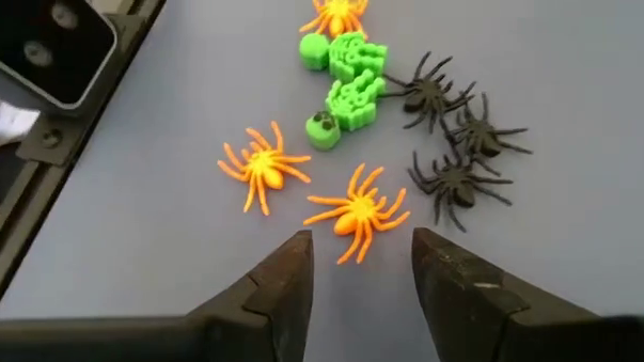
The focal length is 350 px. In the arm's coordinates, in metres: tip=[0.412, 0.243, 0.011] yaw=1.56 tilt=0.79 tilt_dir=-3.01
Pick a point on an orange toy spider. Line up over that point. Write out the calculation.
Orange toy spider: pixel (334, 19)
Spot straight below the gripper: (361, 253)
Error right in the image ≈ -0.006 m
Error up in the image ≈ 0.098 m
Image right, in the arm's axes = (cos(yaw), sin(yaw)) = (cos(1.56), sin(1.56)) = (0.011, 1.000)
Image up, in the arm's axes = (-sin(yaw), cos(yaw)) = (-1.000, 0.011)
Move = error right · image right + error up · image up = -0.006 · (0.011, 1.000) + 0.098 · (-1.000, 0.011) = (-0.098, -0.005) m
Goal = tip + move = (0.412, 0.243) + (-0.098, -0.005) = (0.314, 0.238) m
Distance to move = √((-0.098)² + (-0.005)²) = 0.098 m
Lined up before the move (within 0.02 m)? 0.098 ≥ 0.02, so no
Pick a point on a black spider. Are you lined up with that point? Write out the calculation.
Black spider: pixel (453, 183)
Spot straight below the gripper: (361, 253)
Error right in the image ≈ 0.033 m
Error up in the image ≈ 0.023 m
Image right, in the arm's axes = (cos(yaw), sin(yaw)) = (cos(1.56), sin(1.56)) = (0.011, 1.000)
Image up, in the arm's axes = (-sin(yaw), cos(yaw)) = (-1.000, 0.011)
Move = error right · image right + error up · image up = 0.033 · (0.011, 1.000) + 0.023 · (-1.000, 0.011) = (-0.023, 0.033) m
Goal = tip + move = (0.412, 0.243) + (-0.023, 0.033) = (0.389, 0.276) m
Distance to move = √((-0.023)² + 0.033²) = 0.040 m
Lined up (within 0.02 m)? 0.040 ≥ 0.02, so no
